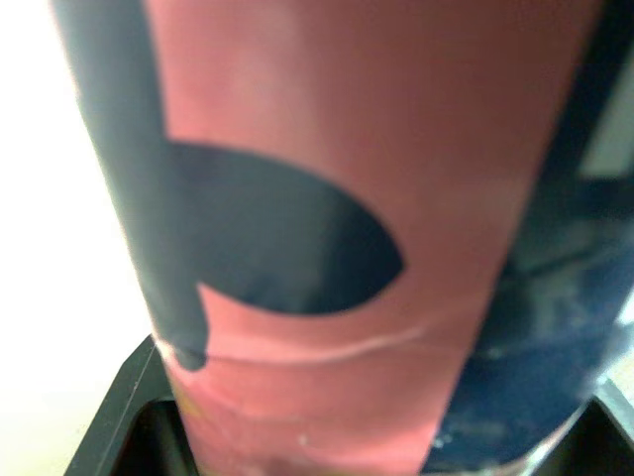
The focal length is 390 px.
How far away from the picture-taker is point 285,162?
0.040 meters

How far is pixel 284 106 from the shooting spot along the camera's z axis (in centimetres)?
3.8

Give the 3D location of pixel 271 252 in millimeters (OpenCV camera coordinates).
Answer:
(-5, 2, 45)

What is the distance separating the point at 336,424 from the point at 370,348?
0.046ft

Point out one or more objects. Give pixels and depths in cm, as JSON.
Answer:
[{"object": "tube", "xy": [327, 247], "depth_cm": 4.3}]

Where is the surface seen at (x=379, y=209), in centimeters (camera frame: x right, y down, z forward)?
(0.6, -0.3, 4.1)

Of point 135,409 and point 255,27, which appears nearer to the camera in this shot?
point 255,27

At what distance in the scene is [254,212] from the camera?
0.043 m

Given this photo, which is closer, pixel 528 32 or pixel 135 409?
pixel 528 32

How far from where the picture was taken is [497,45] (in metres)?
0.034

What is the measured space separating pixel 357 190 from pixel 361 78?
1.1cm

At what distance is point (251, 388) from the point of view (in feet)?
0.176

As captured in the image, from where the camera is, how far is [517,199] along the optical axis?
4.1cm

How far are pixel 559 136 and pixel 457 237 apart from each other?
0.047ft

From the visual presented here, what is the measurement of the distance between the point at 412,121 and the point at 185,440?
0.062 meters

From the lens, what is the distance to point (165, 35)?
3.8 centimetres

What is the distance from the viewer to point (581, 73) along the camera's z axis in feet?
0.119
